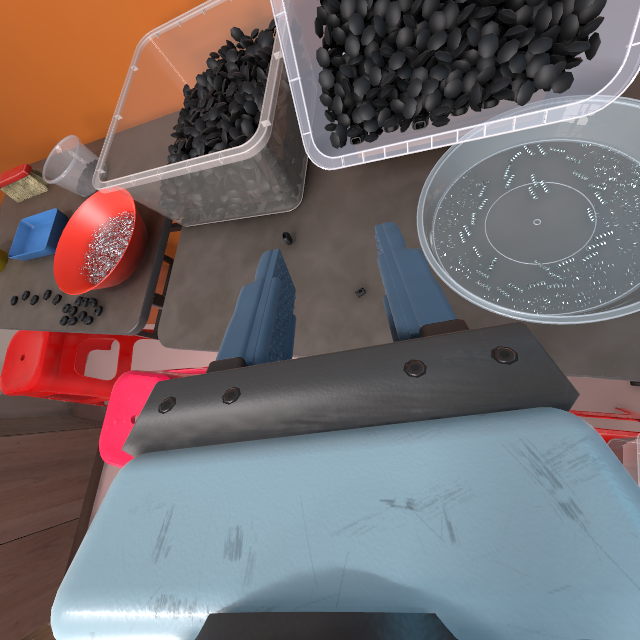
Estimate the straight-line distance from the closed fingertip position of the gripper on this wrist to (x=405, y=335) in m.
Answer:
0.08

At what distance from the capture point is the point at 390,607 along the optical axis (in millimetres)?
36

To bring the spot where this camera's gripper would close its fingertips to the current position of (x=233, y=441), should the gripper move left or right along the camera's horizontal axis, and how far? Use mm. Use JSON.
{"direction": "left", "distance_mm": 25}

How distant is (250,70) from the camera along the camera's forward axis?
0.43 metres

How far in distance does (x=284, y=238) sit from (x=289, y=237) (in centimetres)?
1.7

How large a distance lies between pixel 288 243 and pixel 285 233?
0.01 m

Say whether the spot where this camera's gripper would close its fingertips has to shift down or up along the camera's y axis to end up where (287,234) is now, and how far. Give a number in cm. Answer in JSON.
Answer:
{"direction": "up", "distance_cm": 9.3}

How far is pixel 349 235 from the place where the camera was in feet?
1.30

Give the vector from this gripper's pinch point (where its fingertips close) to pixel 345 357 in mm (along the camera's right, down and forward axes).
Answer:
(0, 41, -82)

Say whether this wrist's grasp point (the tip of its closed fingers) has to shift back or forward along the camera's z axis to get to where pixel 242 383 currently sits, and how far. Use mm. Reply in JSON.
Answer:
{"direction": "back", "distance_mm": 80}

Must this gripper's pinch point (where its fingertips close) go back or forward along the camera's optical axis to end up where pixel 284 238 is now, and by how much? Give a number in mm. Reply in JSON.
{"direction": "forward", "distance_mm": 261}

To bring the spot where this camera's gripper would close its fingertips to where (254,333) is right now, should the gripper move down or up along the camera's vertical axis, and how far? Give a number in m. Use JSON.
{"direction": "down", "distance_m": 0.037}

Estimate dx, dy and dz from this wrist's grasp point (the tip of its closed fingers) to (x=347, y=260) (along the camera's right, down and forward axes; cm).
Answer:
(3.1, -5.0, 23.7)

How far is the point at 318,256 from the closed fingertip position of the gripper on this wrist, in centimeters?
26.2

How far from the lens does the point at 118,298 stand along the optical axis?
1.794 ft

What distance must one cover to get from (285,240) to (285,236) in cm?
1.2

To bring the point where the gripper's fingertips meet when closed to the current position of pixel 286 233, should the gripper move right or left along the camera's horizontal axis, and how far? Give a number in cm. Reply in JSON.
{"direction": "left", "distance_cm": 5.5}

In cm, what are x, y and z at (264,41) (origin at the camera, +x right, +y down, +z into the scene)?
(-8.1, -40.7, 41.2)

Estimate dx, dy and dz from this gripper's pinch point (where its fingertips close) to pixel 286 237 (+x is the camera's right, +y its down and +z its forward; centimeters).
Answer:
(-5.5, -8.8, 26.0)

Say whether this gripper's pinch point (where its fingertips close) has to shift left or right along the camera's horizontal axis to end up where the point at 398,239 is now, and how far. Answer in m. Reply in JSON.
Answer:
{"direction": "right", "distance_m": 0.027}
